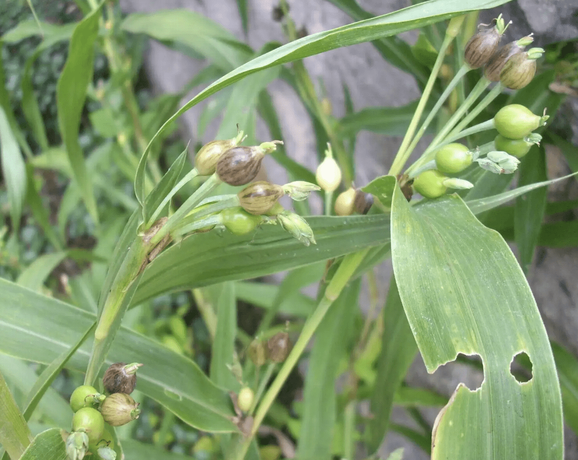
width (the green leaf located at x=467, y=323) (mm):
26
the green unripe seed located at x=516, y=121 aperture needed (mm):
8
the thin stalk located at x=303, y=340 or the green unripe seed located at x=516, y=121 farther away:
thin stalk
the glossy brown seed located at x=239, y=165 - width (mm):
8
